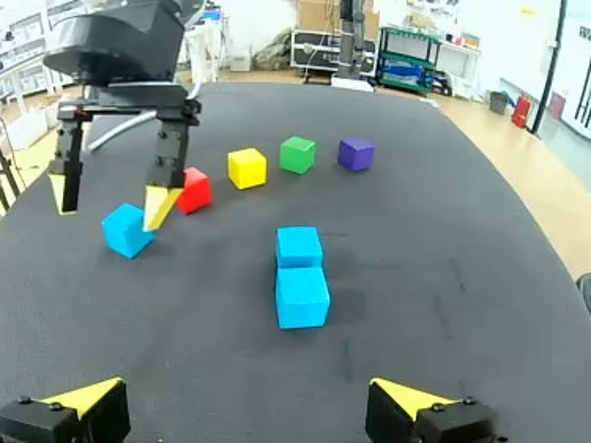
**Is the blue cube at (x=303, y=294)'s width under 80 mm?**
Yes

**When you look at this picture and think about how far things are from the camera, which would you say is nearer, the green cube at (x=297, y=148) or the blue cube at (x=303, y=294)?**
The closer one is the blue cube.

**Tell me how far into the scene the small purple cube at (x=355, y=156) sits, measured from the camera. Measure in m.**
Roughly 0.358 m.

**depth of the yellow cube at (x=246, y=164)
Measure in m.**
Approximately 0.324 m.

